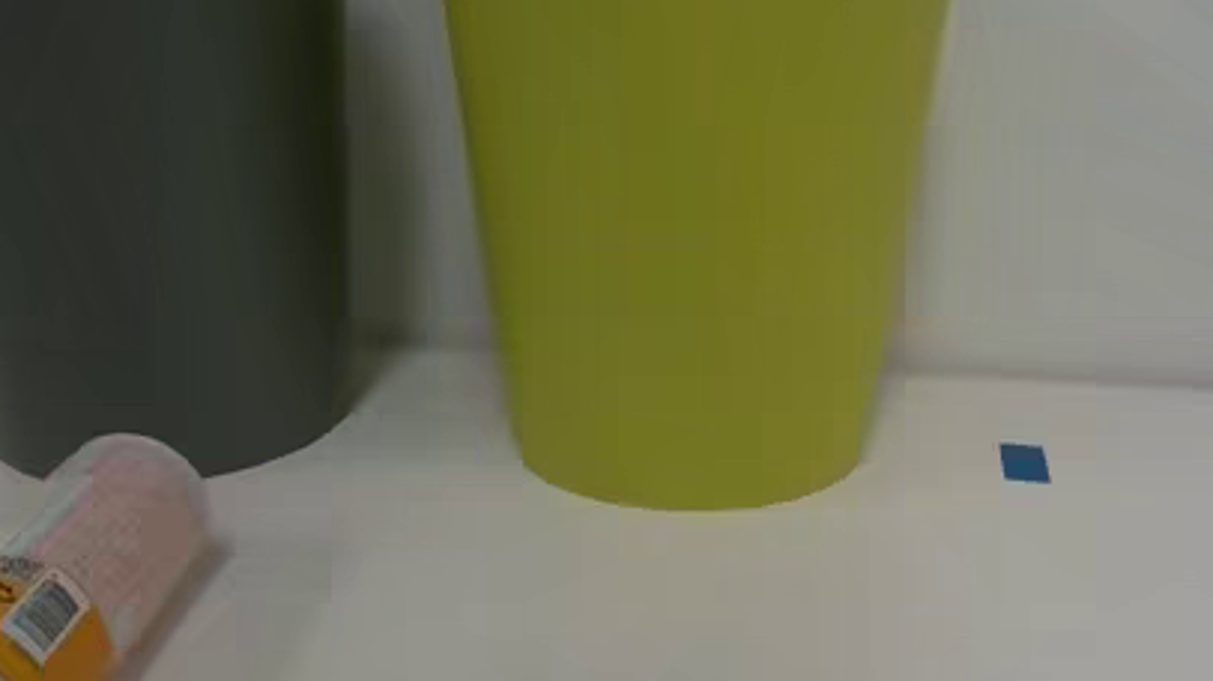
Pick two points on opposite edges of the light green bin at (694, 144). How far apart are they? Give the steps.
Physical size ≈ 16.4 cm
Opposite edges: (476, 180), (912, 180)
Size in pixels = 912 - 476 = 436 px
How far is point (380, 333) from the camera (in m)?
0.630
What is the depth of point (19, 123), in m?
0.399
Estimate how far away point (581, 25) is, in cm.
37.1
